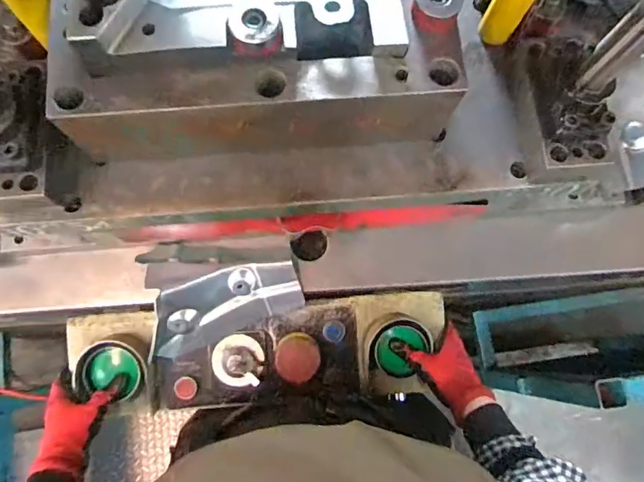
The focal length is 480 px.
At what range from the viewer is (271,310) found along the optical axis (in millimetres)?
634

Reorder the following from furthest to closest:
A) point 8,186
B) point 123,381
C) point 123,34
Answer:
point 123,381, point 8,186, point 123,34

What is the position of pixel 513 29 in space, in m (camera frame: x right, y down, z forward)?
(0.216, -0.239, 0.543)

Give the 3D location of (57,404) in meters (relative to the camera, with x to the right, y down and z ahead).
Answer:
(-0.309, 0.190, 0.555)

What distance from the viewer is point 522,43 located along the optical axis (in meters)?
0.545

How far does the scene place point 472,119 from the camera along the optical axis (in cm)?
55.6

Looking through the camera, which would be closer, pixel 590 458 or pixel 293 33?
pixel 293 33

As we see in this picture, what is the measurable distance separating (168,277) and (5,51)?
0.319 metres

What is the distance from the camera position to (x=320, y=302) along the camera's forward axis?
64.4 cm

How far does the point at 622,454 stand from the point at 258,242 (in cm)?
94.7

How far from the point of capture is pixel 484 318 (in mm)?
1063

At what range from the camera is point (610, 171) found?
62.9 cm

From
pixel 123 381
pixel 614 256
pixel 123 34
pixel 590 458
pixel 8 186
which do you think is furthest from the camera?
pixel 590 458

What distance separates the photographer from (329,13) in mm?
435

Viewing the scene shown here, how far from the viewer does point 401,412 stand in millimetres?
696

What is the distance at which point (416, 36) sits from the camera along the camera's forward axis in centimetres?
44.4

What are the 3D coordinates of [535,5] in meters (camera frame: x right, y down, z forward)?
(0.226, -0.250, 0.510)

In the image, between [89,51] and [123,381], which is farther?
[123,381]

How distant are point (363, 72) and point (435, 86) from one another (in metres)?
0.067

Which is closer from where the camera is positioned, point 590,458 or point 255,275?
point 255,275

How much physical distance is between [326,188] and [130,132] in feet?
0.701

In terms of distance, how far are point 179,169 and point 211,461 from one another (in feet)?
0.974

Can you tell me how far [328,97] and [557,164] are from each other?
247mm
